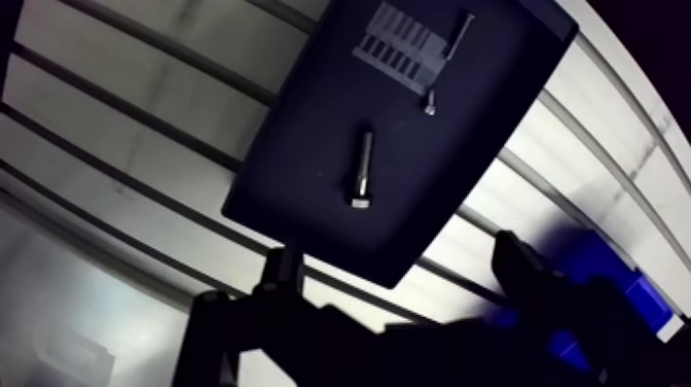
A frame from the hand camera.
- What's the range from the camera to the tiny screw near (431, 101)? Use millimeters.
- Around 221 mm
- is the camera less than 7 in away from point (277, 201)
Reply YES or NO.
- NO
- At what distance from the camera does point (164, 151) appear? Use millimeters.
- Around 243 mm
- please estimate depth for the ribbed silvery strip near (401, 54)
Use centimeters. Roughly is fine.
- Around 21 cm
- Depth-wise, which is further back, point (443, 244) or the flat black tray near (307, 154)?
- Point (443, 244)
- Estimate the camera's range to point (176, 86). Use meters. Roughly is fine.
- Around 0.22 m
